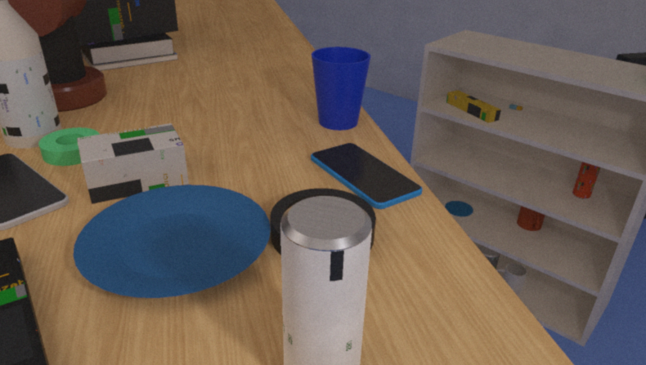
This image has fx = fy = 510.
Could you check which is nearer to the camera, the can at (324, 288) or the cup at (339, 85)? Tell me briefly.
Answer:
the can
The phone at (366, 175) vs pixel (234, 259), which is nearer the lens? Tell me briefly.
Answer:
Should be pixel (234, 259).
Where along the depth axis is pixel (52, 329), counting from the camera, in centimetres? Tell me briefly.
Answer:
39.4 cm, roughly.
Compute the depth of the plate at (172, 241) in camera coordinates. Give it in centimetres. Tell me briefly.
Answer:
Maybe 48.7 cm.
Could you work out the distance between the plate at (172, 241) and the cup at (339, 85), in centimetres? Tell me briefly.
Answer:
Somewhere around 31.4 cm.
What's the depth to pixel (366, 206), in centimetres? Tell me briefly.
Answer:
Close to 50.9 cm.
